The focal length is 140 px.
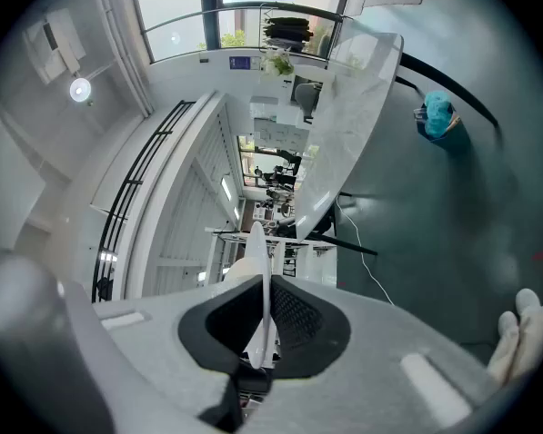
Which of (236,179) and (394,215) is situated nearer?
(394,215)

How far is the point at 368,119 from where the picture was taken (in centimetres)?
29.0

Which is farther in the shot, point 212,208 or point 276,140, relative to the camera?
point 212,208

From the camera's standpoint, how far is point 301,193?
1045 mm

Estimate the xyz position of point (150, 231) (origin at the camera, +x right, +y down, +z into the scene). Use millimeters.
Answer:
(-1572, 201, 1446)

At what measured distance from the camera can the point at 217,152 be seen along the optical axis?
369.9 cm

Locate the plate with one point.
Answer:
(257, 271)

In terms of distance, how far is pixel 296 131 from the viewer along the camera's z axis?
3.115 metres

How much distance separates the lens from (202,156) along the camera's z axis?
2.880 metres

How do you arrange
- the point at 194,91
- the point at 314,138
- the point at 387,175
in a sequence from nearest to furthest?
the point at 314,138 → the point at 387,175 → the point at 194,91

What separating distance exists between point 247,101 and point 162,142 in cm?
226.3

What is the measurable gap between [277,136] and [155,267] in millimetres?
3836

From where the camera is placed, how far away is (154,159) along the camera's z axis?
203.0 cm

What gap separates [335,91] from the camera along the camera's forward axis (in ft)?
1.592

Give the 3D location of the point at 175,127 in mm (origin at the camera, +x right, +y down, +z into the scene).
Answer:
(-2193, -2012, 2368)

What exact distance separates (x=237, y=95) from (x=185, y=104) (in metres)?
1.481

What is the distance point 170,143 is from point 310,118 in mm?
2232

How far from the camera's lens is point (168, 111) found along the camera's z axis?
8.620ft
